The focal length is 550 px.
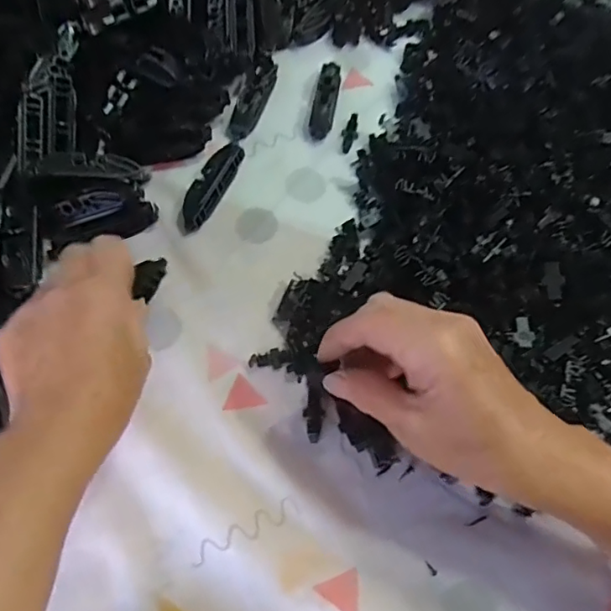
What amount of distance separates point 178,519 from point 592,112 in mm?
406

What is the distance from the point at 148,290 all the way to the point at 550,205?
28.3 centimetres

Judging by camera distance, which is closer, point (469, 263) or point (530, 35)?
point (469, 263)

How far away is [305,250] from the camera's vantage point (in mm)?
411

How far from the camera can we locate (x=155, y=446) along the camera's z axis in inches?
13.60

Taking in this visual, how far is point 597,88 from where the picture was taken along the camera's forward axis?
0.432m

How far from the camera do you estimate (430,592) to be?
1.053 ft

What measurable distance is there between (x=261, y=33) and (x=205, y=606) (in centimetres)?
42.3

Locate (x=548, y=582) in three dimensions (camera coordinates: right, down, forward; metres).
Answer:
(0.140, 0.160, 0.320)

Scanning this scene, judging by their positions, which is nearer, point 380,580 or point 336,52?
point 380,580

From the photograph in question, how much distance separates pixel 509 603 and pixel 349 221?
267 mm

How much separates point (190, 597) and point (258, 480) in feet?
0.243

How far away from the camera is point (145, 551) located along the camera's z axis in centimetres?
32.7

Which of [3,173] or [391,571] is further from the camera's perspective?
[3,173]

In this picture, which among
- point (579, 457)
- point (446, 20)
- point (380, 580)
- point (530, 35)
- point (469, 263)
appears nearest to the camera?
point (579, 457)

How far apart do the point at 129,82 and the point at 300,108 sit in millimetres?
140

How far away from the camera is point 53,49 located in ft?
1.408

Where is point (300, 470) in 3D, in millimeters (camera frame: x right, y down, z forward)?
(-3, 103, 347)

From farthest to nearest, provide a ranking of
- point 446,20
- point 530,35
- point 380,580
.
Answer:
point 446,20 > point 530,35 > point 380,580

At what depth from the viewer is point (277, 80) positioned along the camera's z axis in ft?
1.555

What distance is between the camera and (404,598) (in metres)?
0.319

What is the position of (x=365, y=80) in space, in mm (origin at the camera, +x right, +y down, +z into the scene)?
(51, -193, 475)

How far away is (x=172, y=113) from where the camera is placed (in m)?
0.440
